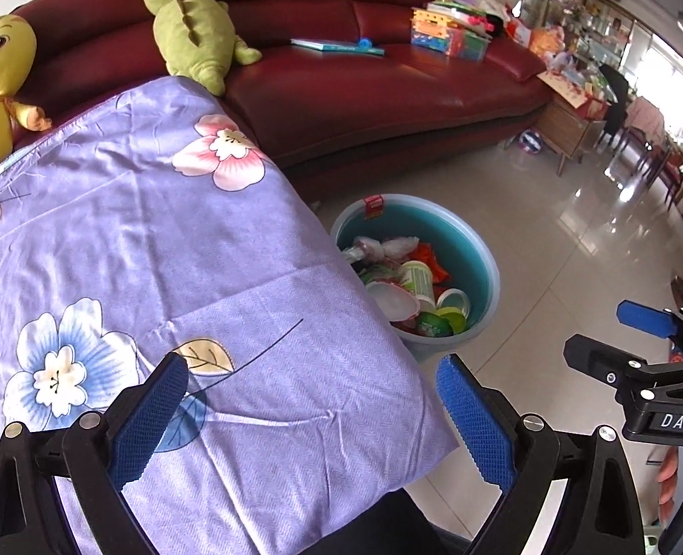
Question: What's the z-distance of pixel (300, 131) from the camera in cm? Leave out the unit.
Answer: 60.5

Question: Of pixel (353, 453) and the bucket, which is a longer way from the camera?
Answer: bucket

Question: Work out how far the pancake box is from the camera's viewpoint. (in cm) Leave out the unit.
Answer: Pancake box not found

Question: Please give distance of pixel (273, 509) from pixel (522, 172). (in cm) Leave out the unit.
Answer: 176.9

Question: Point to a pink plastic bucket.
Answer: Not in this picture

